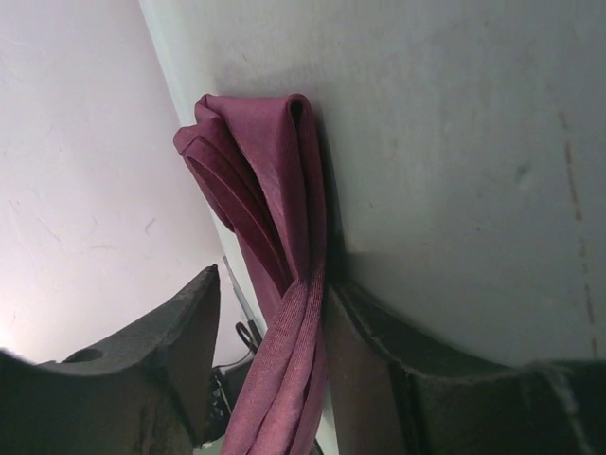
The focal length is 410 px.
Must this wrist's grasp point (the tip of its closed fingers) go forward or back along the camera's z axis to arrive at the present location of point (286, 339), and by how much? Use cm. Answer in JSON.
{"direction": "back", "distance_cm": 1.8}

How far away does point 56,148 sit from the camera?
65.0 centimetres

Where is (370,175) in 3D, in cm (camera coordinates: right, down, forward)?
(1.5, -1.1, 9.1)

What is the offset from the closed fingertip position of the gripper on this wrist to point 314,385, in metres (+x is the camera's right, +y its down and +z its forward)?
(0.016, 0.037, -0.009)

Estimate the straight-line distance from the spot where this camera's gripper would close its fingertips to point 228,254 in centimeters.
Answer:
54.9

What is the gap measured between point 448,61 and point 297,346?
98 mm

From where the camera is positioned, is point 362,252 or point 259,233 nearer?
point 362,252

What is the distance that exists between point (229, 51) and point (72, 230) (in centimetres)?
66.5

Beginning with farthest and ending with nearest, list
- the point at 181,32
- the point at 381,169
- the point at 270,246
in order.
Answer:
1. the point at 181,32
2. the point at 270,246
3. the point at 381,169

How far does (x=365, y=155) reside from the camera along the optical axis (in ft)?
0.296

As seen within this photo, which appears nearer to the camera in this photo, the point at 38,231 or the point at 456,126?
the point at 456,126

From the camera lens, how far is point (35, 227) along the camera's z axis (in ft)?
2.236

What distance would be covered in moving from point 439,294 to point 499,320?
0.051 feet

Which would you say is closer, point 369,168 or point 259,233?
point 369,168

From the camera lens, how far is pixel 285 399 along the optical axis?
0.136 meters

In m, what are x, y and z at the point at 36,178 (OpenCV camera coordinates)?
(-0.450, -0.082, 0.654)

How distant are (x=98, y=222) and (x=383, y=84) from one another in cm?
75.3

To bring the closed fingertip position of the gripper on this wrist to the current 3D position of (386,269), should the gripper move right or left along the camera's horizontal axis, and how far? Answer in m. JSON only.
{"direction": "right", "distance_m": 0.033}

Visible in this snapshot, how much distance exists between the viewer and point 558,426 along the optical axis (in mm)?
32

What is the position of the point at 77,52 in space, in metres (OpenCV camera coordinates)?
(-0.355, -0.275, 0.613)

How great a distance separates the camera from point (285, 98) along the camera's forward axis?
10.8 cm

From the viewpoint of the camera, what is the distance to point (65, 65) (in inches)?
24.13

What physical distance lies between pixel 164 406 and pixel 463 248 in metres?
0.057

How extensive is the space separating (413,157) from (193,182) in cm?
72.7

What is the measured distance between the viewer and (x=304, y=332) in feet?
0.428

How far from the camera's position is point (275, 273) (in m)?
0.159

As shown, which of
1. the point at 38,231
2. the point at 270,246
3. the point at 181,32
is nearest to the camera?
the point at 270,246
